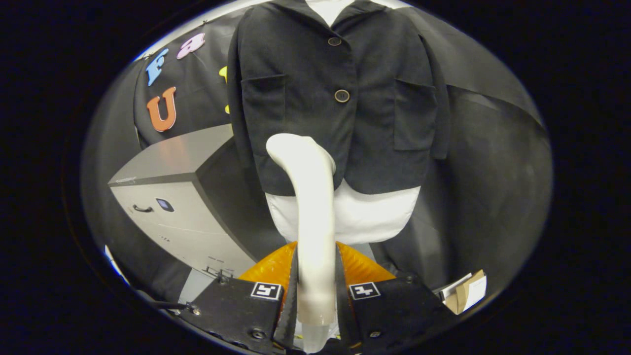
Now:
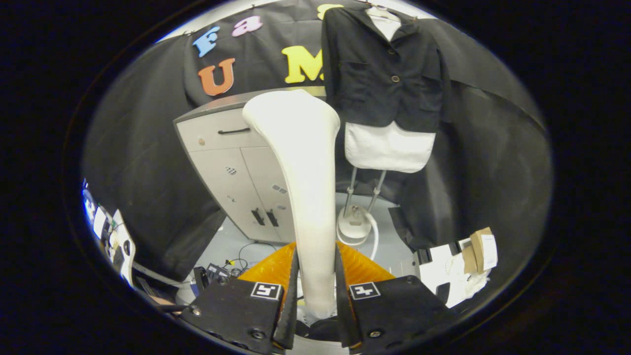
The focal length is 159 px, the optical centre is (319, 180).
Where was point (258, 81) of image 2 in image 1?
[199, 113]
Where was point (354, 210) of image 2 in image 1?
hidden
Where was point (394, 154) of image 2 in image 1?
[350, 227]
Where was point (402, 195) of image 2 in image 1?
hidden
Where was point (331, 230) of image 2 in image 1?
moved
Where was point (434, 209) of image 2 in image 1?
[419, 245]
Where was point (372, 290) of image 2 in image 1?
on the gripper
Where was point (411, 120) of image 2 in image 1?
[378, 174]
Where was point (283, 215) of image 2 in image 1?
hidden
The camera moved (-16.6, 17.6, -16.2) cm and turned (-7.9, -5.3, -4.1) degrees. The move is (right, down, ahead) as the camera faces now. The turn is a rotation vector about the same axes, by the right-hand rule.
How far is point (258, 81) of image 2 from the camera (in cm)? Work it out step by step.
Same point in image 1: (199, 113)
Lens distortion: too large to triangulate
Depth by eye ~ 72.0 cm
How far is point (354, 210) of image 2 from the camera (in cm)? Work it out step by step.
Same point in image 1: hidden, so can't triangulate
Depth by eye ~ 104.6 cm
